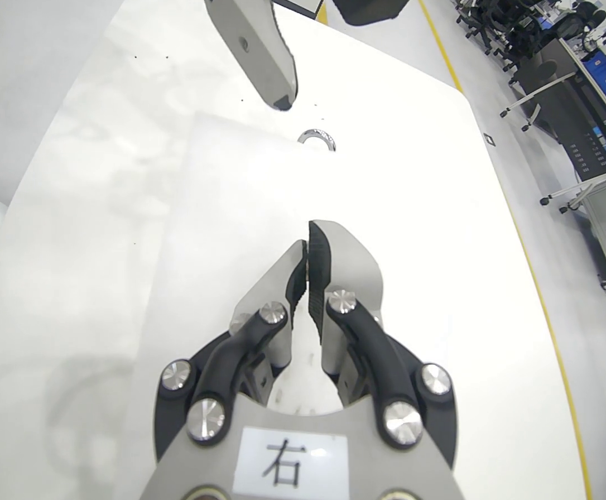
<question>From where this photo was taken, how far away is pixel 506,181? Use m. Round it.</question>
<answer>2.0 metres</answer>
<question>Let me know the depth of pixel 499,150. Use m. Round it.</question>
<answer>2.2 metres</answer>
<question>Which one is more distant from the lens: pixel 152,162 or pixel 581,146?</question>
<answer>pixel 581,146</answer>
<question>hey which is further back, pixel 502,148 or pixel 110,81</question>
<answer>pixel 502,148</answer>
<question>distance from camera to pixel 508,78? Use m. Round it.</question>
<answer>3.2 metres</answer>
